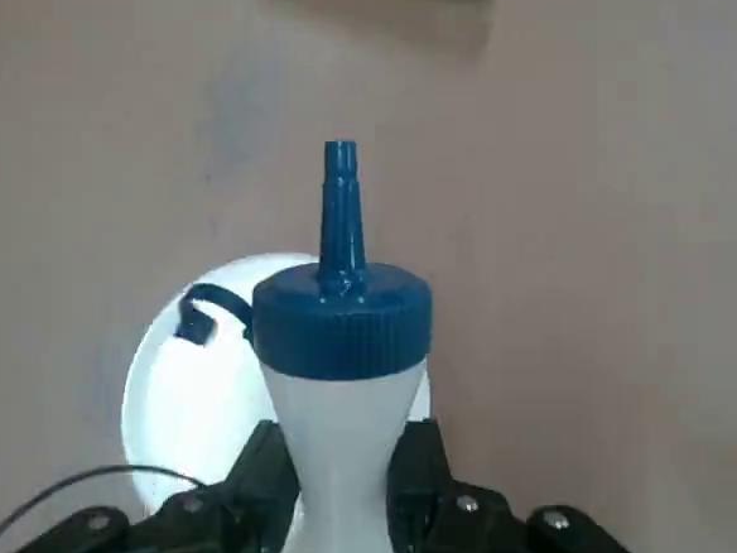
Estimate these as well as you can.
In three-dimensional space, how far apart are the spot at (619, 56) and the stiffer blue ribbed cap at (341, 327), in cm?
47.1 centimetres
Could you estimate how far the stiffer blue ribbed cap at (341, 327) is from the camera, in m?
0.104 metres
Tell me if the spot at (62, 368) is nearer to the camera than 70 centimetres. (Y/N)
Y
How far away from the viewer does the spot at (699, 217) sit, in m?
0.417 metres
